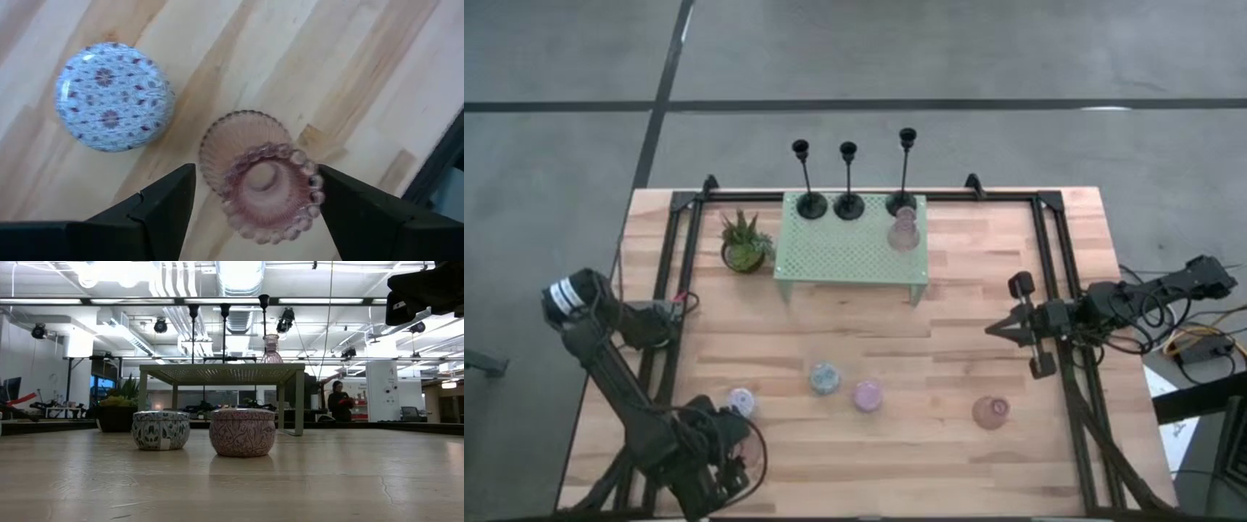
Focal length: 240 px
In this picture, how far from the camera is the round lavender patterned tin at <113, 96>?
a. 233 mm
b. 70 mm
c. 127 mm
c
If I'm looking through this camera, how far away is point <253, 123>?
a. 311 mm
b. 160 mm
b
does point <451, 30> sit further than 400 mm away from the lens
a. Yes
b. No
b
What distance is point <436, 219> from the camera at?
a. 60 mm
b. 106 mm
a
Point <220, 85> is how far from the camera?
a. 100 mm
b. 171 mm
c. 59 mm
b
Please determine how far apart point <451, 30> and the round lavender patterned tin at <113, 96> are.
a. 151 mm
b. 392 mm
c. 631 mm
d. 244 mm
d
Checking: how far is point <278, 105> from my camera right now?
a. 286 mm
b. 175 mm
b
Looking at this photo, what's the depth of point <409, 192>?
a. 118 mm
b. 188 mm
b
